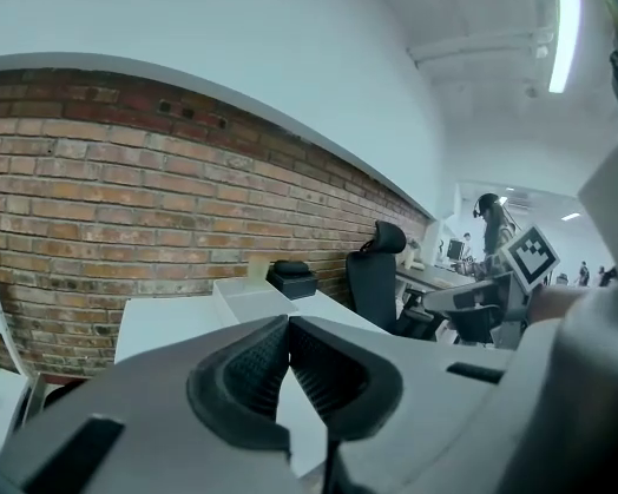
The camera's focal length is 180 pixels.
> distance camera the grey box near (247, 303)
That's 487 mm.
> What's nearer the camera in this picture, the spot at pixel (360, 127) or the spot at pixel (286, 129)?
The spot at pixel (286, 129) is the nearer one.
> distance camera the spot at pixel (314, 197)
I'd estimate 829 mm.
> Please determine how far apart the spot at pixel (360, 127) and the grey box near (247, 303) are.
It's about 871 mm.
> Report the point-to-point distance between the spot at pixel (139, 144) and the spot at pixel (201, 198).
That's roughly 255 mm.
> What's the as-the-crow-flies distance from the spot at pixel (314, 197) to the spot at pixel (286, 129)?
335 mm or so.
